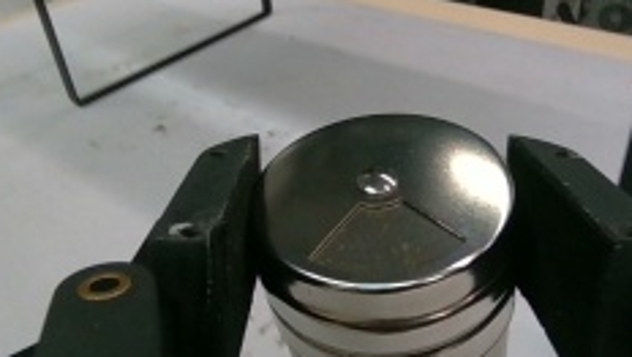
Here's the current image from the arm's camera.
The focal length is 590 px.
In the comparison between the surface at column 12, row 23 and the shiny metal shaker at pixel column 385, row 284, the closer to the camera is the shiny metal shaker at pixel column 385, row 284.
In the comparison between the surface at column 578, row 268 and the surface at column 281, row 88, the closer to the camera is the surface at column 578, row 268.
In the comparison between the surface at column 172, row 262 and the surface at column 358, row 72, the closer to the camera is the surface at column 172, row 262.
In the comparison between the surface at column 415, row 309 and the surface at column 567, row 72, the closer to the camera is the surface at column 415, row 309.
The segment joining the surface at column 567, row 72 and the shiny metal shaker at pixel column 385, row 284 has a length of 380 mm.
